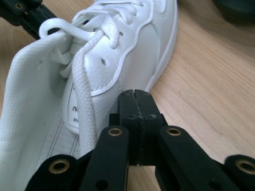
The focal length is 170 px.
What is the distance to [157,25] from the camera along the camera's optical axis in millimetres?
157

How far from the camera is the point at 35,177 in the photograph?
0.168 ft

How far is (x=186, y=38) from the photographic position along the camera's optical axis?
0.661 ft

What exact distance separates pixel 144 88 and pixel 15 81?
10.7 centimetres

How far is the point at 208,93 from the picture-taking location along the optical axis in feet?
0.557

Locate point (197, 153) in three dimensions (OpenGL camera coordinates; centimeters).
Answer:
(2.4, -2.0, -6.1)

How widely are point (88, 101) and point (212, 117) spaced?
12.0 centimetres

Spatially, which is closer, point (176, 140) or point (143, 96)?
point (176, 140)

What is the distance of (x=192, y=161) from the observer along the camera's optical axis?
0.187 feet

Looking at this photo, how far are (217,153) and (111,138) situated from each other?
117 mm

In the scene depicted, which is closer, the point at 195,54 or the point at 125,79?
the point at 125,79

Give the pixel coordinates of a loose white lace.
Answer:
(84,107)

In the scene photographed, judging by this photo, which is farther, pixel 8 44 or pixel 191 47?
pixel 8 44

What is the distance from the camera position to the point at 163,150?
70 mm

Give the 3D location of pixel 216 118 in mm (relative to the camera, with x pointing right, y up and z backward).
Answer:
(80, -21, -159)

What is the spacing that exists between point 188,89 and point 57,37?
0.130m

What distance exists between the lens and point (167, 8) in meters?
0.170

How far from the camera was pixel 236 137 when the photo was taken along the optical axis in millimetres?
150
